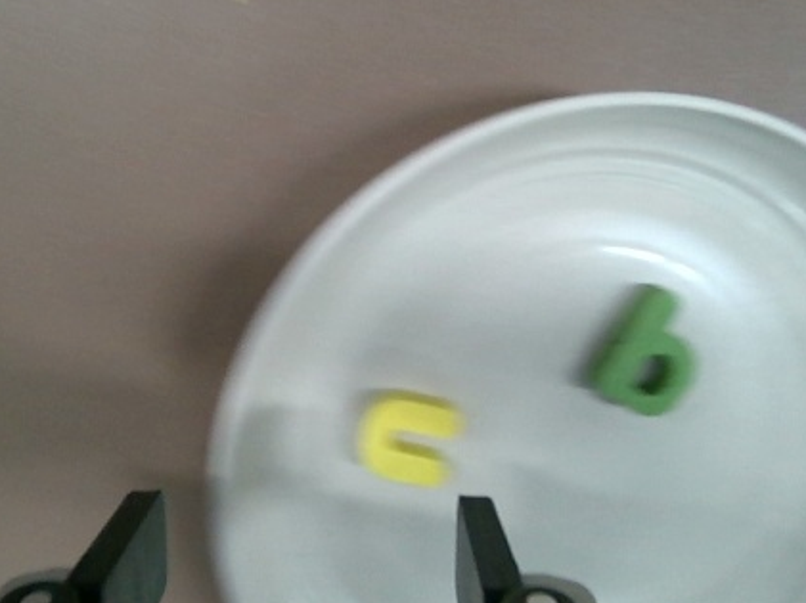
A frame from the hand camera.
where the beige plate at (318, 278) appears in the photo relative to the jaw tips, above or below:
above
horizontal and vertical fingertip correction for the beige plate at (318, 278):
0.1 centimeters to the right, then 5.4 centimeters up
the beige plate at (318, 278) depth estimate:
17.4 centimeters
